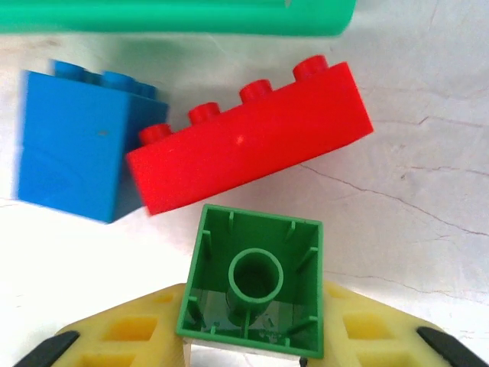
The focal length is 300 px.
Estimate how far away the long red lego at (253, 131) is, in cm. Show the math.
True size ≈ 6.3 cm
Opposite edges: (135, 179), (357, 89)
Size in the image = √((357 - 135)² + (179 - 89)²) = 240 px
Depth = focal length · true size / size in the image = 300 · 6.3 / 240 = 7.9 cm
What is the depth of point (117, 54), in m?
0.11
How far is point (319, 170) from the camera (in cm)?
10.8
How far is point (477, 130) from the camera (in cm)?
10.0
